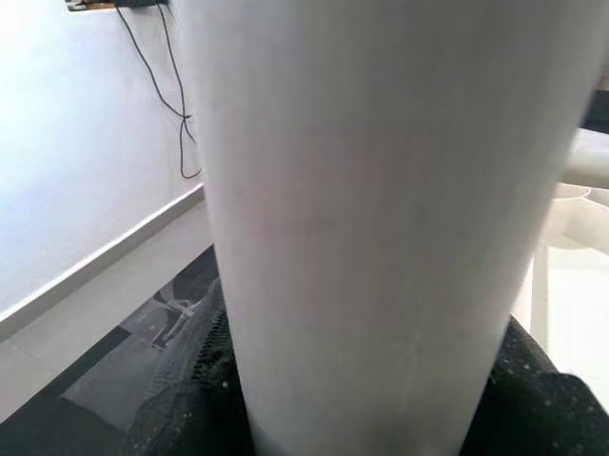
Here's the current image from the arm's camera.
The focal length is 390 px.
more distant: the spot at pixel column 276, row 66 or the spot at pixel column 218, row 390: The spot at pixel column 218, row 390
the spot at pixel column 62, row 417 z-depth: 211 millimetres
the spot at pixel column 548, row 48 camera depth: 38 millimetres
the spot at pixel column 411, row 327 depth estimate: 55 millimetres
the spot at pixel column 19, row 436 depth (from camera): 204 millimetres
Distance (the spot at pixel column 276, row 66, the spot at pixel column 411, row 327): 39 millimetres
the spot at pixel column 585, row 86 depth (from camera): 42 millimetres
